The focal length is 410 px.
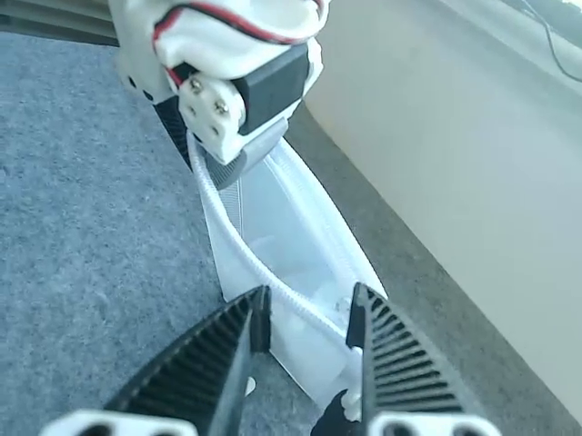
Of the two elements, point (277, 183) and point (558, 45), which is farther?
point (558, 45)

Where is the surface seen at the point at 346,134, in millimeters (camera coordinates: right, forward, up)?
(71, 642, 131)

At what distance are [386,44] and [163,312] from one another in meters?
0.460

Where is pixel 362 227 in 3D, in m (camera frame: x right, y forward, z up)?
(0.077, 0.517, -0.012)

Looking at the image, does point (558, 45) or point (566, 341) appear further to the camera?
point (566, 341)

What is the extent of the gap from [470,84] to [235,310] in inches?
18.17

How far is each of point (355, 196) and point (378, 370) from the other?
0.484 meters

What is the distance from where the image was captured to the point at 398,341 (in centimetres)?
10.0

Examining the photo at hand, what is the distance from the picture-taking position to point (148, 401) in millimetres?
79

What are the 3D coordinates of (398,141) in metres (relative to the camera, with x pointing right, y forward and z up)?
(0.135, 0.568, 0.107)

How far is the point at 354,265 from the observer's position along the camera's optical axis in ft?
0.542

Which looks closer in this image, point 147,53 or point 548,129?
point 147,53

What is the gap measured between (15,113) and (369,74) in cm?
44.0

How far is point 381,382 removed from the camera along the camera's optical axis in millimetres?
86

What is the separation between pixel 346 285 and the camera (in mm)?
165

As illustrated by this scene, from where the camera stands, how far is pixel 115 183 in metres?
0.396

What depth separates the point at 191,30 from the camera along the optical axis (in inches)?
4.95

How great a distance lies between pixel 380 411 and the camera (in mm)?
79

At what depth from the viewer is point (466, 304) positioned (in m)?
0.491

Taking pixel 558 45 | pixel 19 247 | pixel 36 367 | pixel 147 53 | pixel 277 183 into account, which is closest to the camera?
pixel 147 53

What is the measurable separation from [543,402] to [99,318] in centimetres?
43.3

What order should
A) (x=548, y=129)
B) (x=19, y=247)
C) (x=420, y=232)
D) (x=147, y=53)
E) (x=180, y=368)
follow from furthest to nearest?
(x=420, y=232) → (x=548, y=129) → (x=19, y=247) → (x=147, y=53) → (x=180, y=368)

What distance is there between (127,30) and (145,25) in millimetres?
12
